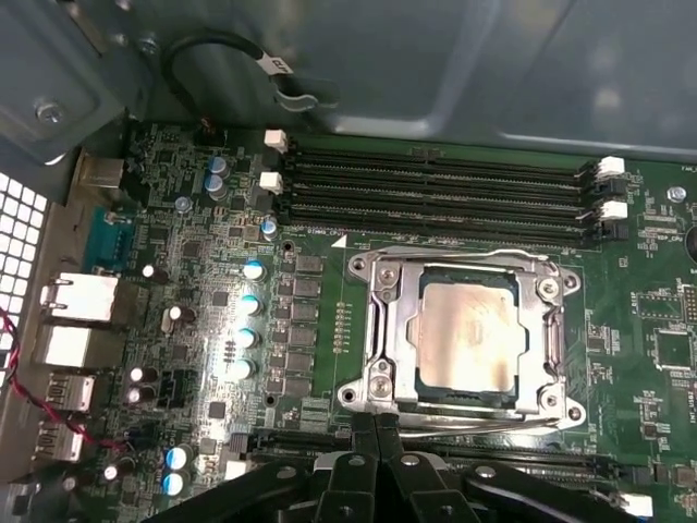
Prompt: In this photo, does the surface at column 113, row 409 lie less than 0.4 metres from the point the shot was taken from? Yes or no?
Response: Yes

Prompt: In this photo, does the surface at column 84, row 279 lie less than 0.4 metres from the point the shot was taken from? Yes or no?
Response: Yes

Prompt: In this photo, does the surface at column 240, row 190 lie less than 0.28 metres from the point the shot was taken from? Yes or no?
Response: Yes

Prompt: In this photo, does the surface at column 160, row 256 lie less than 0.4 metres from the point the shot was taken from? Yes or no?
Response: Yes

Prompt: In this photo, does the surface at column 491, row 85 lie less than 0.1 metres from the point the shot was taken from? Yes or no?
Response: No

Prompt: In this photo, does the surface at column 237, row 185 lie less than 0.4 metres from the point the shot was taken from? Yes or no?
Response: Yes

